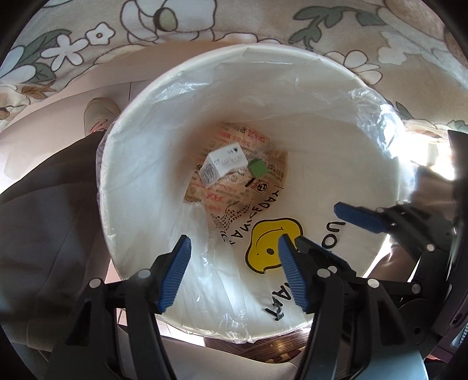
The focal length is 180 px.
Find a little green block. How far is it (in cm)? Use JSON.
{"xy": [257, 169], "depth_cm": 36.0}
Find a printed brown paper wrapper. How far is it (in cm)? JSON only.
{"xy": [234, 201], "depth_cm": 37.1}
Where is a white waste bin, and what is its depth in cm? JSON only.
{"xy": [140, 122], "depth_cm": 7.2}
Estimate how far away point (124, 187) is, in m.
0.087
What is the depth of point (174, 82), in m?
0.065
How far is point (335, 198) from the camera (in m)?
0.216
